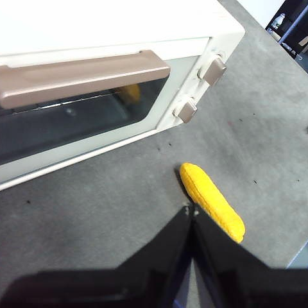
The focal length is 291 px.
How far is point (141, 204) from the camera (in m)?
0.39
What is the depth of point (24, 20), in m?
0.19
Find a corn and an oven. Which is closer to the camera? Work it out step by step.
Corn: at (212, 201), depth ≈ 39.7 cm
Oven: at (113, 41), depth ≈ 22.1 cm
Comparison: 22.1 < 39.7
Closer: oven
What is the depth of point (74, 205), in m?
0.35
